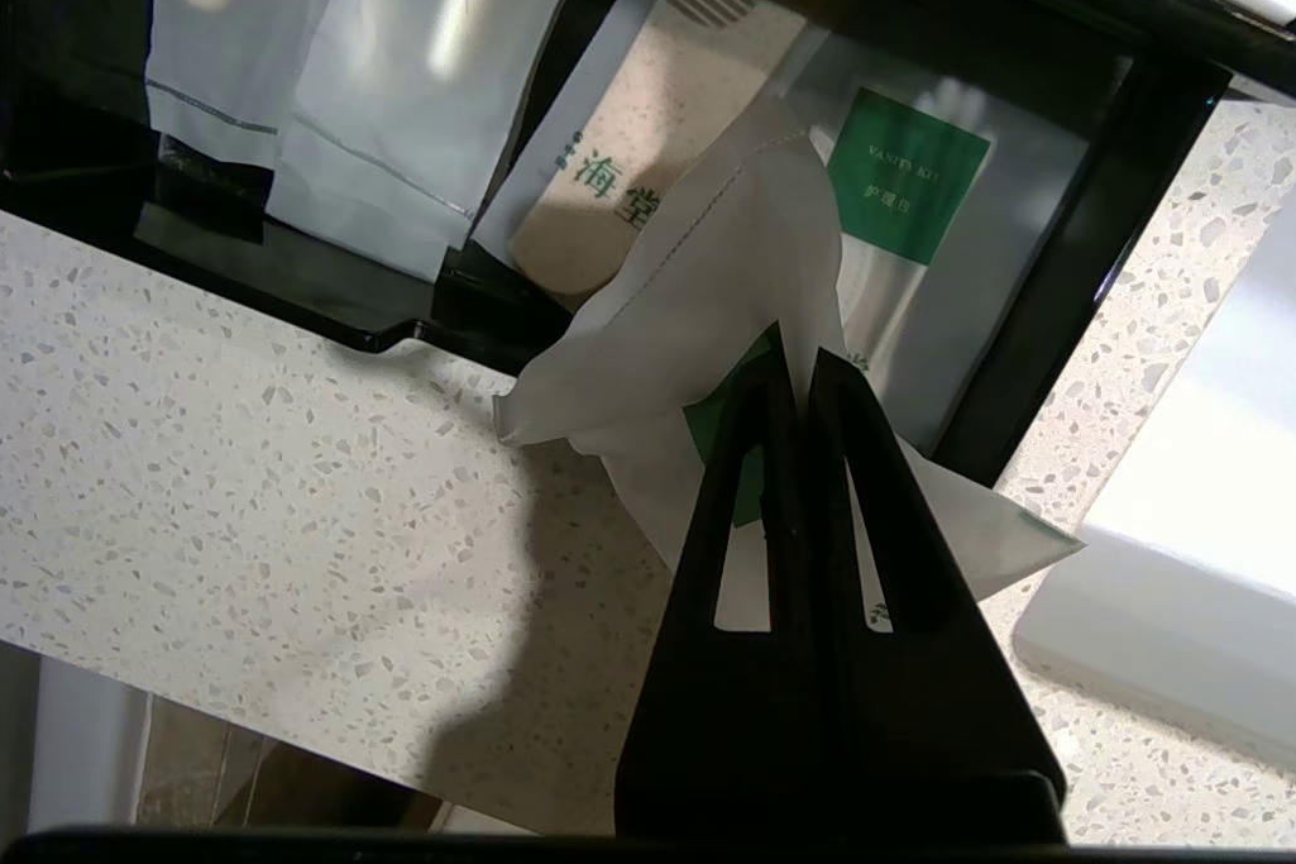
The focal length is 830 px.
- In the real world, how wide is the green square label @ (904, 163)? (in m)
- About 0.03 m, judging by the image.
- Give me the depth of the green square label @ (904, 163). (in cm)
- About 17 cm.
